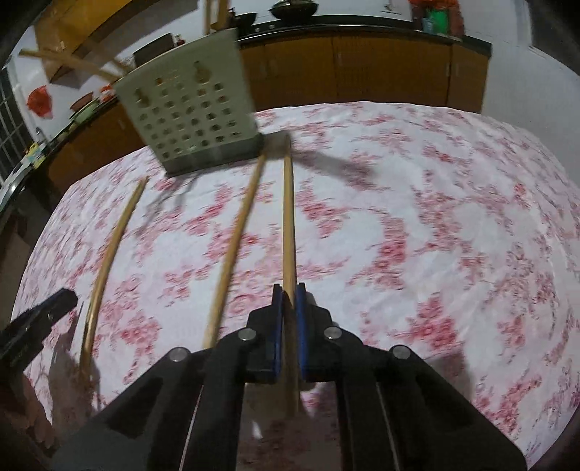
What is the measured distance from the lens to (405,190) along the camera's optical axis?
6.72 inches

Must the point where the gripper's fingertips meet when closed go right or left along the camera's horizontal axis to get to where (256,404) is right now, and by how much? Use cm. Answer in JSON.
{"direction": "left", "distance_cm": 1.9}

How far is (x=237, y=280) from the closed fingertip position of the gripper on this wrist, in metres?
0.040

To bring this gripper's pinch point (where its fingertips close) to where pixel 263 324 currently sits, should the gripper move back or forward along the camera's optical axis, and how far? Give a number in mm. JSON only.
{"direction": "back", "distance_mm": 48}

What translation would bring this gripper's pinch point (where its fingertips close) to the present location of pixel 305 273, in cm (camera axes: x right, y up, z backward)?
(0.9, 1.3, -1.1)

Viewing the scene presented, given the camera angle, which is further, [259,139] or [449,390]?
[259,139]

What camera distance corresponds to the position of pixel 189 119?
189mm

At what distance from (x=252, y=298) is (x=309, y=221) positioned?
0.070 m

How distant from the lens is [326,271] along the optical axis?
139 mm

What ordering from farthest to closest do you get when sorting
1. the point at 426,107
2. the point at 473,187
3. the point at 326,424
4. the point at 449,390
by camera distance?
1. the point at 426,107
2. the point at 473,187
3. the point at 326,424
4. the point at 449,390

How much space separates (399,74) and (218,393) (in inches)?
61.22

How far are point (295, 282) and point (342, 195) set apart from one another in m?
0.084

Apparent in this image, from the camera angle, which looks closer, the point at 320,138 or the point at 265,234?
the point at 265,234

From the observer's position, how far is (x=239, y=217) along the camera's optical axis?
7.02 inches

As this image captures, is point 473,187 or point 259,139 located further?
point 259,139

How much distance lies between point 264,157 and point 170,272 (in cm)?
14.9

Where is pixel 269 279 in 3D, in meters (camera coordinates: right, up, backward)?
(-0.012, -0.028, -0.143)

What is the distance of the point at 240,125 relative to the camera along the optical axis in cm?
20.4

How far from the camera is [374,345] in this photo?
0.347ft

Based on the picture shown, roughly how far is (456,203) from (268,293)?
17.2 cm

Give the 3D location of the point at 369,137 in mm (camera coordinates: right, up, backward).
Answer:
(94, 115, -229)

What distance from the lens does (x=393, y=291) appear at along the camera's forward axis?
12.2cm

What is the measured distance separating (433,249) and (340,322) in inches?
3.28

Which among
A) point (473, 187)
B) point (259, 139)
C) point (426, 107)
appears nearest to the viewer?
point (473, 187)

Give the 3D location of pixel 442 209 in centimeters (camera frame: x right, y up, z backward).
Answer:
(12.7, 2.2, -15.1)

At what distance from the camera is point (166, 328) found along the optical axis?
0.130m

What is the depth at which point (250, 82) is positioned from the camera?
1081 mm
